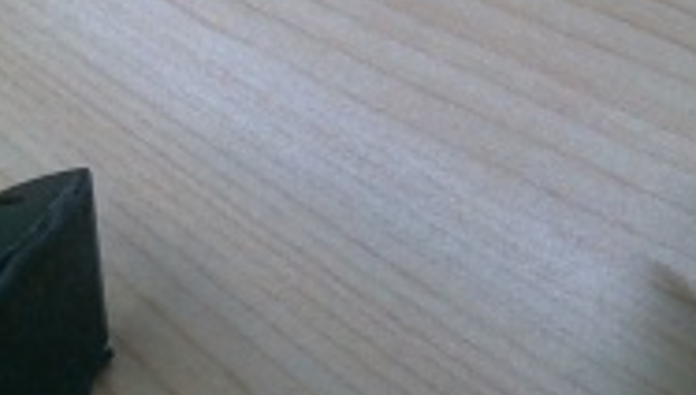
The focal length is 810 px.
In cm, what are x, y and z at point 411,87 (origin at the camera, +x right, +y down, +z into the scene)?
(1.1, -1.9, 13.7)

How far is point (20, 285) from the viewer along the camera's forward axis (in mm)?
72

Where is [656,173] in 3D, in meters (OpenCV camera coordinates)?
(0.050, -0.004, 0.131)

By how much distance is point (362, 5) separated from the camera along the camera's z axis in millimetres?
145

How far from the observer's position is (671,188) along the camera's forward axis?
130mm

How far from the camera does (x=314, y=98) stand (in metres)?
0.136

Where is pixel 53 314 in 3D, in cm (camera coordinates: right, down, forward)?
(-2.8, 1.1, 7.9)

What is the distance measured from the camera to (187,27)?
14.1 centimetres

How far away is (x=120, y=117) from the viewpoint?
13.4 centimetres

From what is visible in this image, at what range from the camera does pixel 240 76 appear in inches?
5.44

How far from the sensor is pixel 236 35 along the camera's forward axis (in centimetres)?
14.1

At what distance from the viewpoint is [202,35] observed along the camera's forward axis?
0.141m
